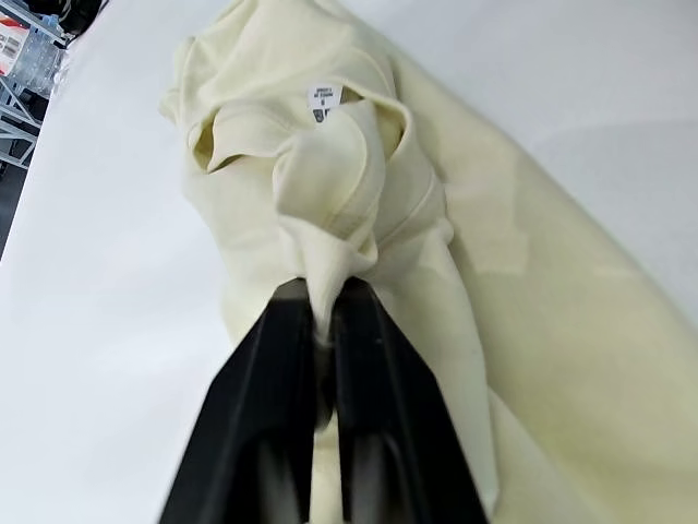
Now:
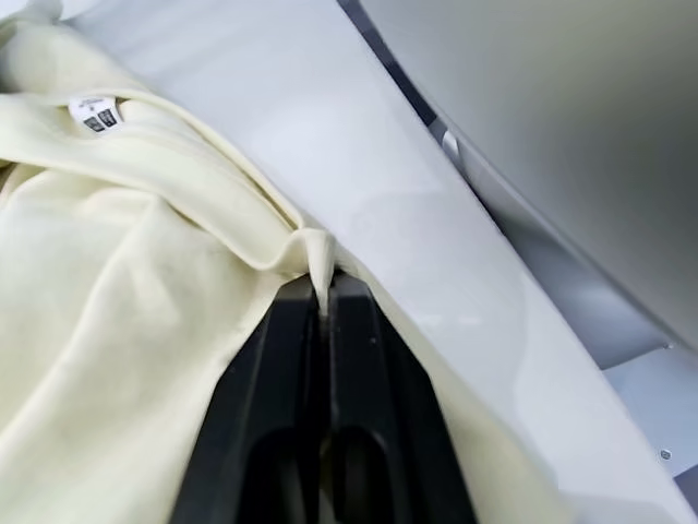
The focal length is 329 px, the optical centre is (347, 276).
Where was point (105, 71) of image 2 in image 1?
[344, 28]
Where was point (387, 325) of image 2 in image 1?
on the gripper
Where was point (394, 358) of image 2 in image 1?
on the gripper
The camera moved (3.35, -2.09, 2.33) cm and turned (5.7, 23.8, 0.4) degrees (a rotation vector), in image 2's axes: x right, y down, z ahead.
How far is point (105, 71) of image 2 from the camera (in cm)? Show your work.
In image 1: (344, 28)
Lens distortion: small
Corrected for the turn = (344, 28) rotated by (-5.7, -23.8, -0.4) degrees = (202, 57)
Parallax in x = 202 - 105 = 97 px
Pixels from centre = 202 - 347 = -145 px
Depth = (focal length * move right - pixels from centre * move ahead) / parallax = (329 * 3.35 - (-145) * 2.33) / 97 = (1102.15 - (-337.85)) / 97 = 1440 / 97 = 14.8 cm
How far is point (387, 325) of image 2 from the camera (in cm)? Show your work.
In image 1: it moves with the camera, so can't triangulate
Estimated depth: about 7.4 cm
